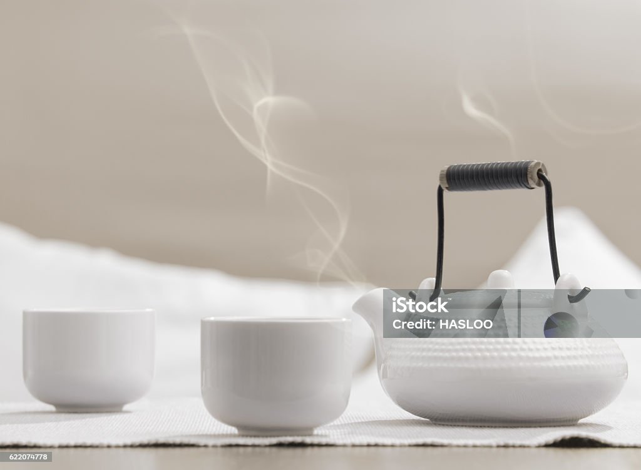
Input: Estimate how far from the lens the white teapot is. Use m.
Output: 0.698 meters.
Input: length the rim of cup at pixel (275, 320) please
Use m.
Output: 0.078 meters.
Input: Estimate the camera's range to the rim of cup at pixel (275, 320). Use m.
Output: 0.665 meters.
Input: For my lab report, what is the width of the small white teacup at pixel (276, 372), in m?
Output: 0.078 meters.
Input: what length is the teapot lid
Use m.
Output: 0.063 meters.
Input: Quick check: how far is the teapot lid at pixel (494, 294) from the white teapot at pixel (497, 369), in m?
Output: 0.049 meters.
